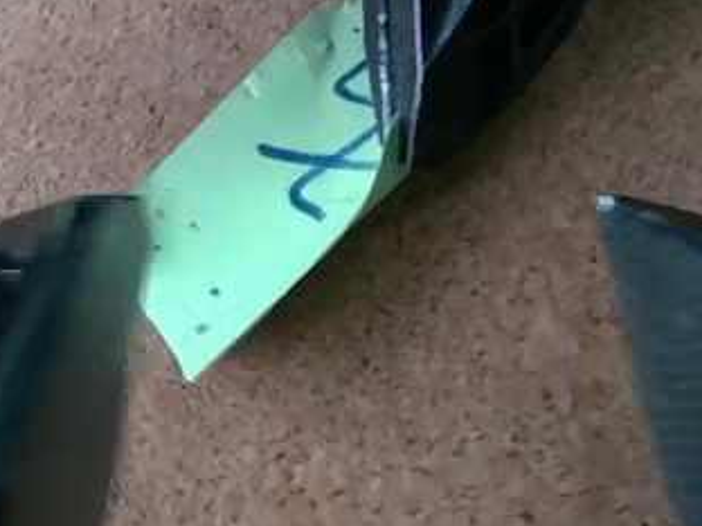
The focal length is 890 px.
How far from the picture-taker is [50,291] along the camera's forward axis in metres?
0.072

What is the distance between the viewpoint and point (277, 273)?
5.62 inches

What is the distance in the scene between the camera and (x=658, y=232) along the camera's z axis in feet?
0.315

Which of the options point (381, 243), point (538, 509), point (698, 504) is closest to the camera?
point (698, 504)

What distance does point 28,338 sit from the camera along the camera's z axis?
6.7 centimetres

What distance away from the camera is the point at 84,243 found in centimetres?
8.1

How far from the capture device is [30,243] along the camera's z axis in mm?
80

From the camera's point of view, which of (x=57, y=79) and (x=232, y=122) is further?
(x=57, y=79)

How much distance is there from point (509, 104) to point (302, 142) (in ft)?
0.128

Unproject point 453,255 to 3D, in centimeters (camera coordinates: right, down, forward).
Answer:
(1.5, -0.1, 13.7)

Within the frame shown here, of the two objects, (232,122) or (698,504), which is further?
(232,122)

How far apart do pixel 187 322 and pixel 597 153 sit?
6.9cm

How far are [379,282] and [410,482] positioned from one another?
3.0 centimetres

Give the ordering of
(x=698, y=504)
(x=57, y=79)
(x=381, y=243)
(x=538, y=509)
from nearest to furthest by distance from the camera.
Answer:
(x=698, y=504), (x=538, y=509), (x=381, y=243), (x=57, y=79)

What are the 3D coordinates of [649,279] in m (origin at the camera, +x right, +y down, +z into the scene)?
(0.032, 0.002, 0.100)

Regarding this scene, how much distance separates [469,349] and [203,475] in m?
0.044

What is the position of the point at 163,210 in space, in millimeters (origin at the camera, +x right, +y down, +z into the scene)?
(-34, -9, 156)

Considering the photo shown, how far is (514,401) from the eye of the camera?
12.6cm

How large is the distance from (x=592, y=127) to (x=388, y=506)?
0.064m

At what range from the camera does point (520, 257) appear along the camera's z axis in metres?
0.133

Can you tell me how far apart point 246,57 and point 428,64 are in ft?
0.182

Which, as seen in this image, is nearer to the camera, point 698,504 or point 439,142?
point 698,504

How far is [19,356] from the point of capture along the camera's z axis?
6.5 cm
